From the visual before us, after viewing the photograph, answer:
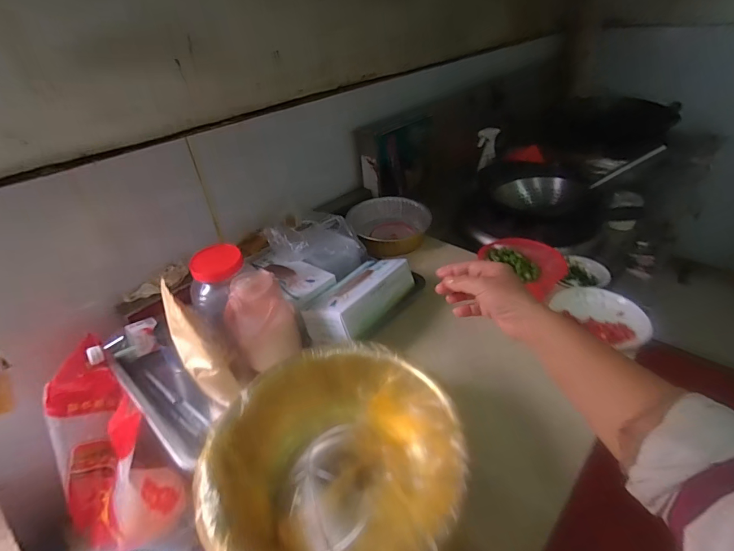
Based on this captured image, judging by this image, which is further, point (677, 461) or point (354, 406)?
point (354, 406)

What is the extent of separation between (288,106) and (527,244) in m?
0.664

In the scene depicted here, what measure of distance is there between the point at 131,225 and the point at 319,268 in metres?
0.410

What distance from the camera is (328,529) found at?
0.475 m

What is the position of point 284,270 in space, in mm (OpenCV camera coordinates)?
(-191, -10, 905)

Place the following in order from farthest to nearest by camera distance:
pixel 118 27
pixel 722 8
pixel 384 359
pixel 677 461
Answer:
pixel 722 8 > pixel 118 27 > pixel 384 359 > pixel 677 461

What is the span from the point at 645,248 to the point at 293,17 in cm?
98.6

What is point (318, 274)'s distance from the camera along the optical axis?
0.828m

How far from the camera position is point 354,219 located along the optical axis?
114.8cm

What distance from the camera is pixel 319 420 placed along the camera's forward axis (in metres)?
0.628

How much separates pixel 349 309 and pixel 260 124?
492 millimetres

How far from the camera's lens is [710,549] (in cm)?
24.6

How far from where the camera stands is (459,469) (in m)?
0.476

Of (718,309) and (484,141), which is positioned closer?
(484,141)

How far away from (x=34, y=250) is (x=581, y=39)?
1913mm

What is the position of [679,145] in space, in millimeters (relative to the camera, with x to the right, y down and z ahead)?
(1058, -439, 1301)

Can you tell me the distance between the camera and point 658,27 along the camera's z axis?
1.400m

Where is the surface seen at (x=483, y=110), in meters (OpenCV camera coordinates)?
(0.406, -0.576, 1.352)

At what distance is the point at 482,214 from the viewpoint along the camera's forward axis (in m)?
1.144

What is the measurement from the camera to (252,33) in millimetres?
816

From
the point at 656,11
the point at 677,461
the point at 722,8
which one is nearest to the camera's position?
the point at 677,461

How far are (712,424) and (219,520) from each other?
48.0cm

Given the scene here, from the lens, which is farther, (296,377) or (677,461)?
(296,377)
